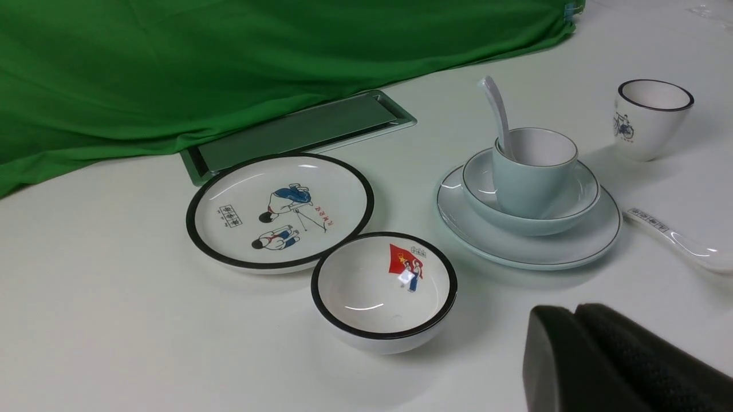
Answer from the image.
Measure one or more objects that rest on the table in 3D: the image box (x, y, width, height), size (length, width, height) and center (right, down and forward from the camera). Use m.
1. white bowl: [311, 232, 146, 122]; [0.112, 0.110, 0.056]; [0.015, 0.081, 0.424] m
2. white plate: [435, 167, 187, 104]; [0.182, 0.112, 0.016]; [0.156, 0.019, 0.525] m

